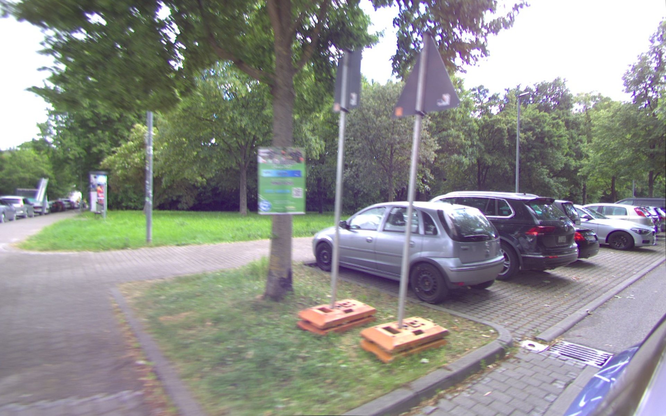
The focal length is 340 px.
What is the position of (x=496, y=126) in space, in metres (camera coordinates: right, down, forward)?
(14.98, -6.67, 30.61)

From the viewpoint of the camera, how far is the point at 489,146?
31884 millimetres

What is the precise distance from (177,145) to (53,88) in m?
19.2

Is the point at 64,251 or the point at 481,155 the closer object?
the point at 64,251

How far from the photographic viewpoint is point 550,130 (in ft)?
107

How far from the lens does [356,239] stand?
20.4ft

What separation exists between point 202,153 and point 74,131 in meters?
24.4

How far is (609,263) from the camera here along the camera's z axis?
27.4 ft

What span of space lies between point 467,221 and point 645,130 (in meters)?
26.9

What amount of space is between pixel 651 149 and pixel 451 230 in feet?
90.6

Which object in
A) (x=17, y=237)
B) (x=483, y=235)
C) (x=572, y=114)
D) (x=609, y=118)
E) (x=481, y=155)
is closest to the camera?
(x=483, y=235)

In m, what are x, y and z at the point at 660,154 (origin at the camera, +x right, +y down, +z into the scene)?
(20.90, -3.00, 21.65)

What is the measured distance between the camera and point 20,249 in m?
7.50

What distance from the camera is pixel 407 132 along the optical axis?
19.9 metres

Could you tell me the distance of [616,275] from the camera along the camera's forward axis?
23.1 ft

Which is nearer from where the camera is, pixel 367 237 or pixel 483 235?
pixel 483 235

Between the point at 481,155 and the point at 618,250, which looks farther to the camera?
the point at 481,155

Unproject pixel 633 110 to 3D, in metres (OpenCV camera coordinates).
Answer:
(20.55, -6.06, 23.23)

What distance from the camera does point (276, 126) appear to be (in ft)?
14.7

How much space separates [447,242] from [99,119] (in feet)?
142

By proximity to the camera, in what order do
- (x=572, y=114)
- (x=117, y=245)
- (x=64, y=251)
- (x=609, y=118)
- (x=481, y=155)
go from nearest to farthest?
1. (x=64, y=251)
2. (x=117, y=245)
3. (x=609, y=118)
4. (x=481, y=155)
5. (x=572, y=114)

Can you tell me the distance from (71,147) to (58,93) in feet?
125

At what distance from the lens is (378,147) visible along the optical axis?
17.9 metres
